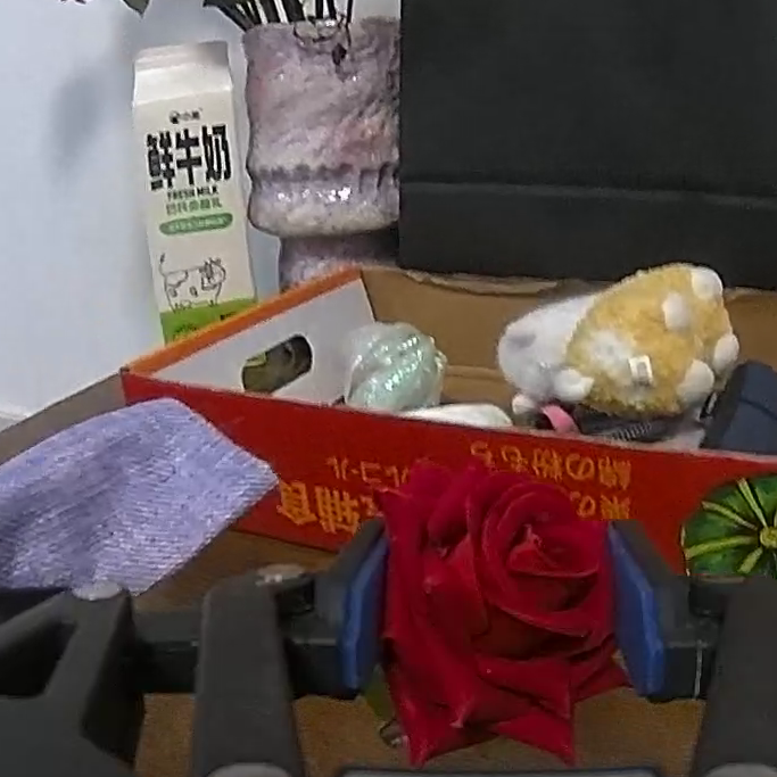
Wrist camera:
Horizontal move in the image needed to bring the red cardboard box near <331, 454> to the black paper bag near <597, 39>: right.
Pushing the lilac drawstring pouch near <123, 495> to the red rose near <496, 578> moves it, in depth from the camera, closer
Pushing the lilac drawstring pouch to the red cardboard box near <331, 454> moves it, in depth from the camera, farther
